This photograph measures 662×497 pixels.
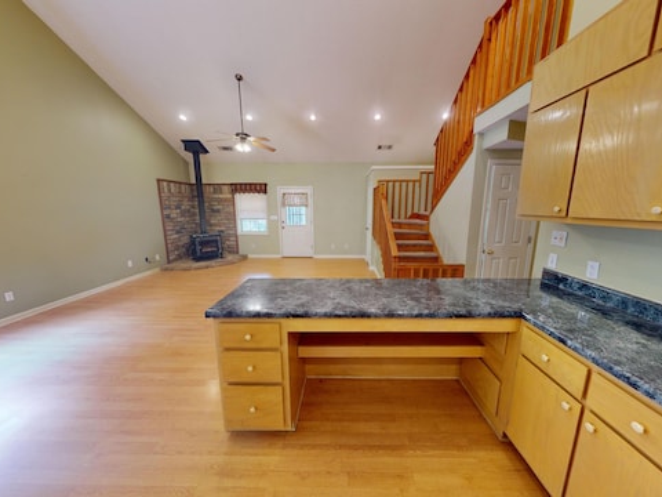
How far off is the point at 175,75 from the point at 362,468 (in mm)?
5629

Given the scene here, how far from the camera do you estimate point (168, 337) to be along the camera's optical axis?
2989 mm

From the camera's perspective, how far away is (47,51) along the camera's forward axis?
372 cm

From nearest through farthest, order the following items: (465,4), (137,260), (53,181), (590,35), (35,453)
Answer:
(590,35) → (35,453) → (465,4) → (53,181) → (137,260)

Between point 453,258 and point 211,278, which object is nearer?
point 453,258

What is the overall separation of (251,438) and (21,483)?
115 centimetres

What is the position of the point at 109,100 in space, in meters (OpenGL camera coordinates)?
(-3.77, 2.54, -4.68)

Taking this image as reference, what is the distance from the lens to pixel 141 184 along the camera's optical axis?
5.44 meters

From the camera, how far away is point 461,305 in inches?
58.5

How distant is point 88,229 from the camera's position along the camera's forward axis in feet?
14.3

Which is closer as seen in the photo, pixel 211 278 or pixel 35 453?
pixel 35 453

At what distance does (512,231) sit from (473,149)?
108 cm

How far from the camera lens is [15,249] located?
344cm

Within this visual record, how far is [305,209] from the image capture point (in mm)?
7053

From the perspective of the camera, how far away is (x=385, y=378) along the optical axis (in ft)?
7.21

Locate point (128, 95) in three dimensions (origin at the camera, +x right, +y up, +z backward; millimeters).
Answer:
(-3592, 2733, -4878)

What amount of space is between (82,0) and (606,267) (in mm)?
6045

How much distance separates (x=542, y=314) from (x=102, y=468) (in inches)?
100

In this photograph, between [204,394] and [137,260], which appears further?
[137,260]

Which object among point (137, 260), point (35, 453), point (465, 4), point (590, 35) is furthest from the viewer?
point (137, 260)

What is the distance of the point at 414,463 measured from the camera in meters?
1.49

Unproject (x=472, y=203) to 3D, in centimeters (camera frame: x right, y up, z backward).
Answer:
(165, 52, -297)

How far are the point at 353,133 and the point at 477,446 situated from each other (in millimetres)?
5383
